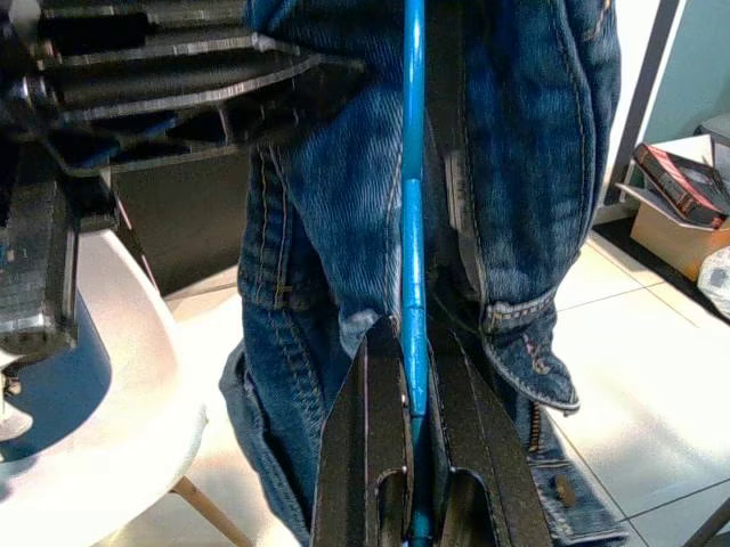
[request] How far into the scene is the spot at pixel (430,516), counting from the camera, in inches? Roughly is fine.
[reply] It's about 3 in away.
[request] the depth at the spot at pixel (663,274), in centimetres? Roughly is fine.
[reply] Somewhere near 117 cm.
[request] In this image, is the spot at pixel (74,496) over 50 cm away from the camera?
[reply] yep
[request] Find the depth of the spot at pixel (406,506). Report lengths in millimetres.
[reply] The depth is 66 mm.
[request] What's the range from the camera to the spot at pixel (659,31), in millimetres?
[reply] Approximately 1091 mm.
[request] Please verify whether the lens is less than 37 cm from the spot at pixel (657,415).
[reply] nope
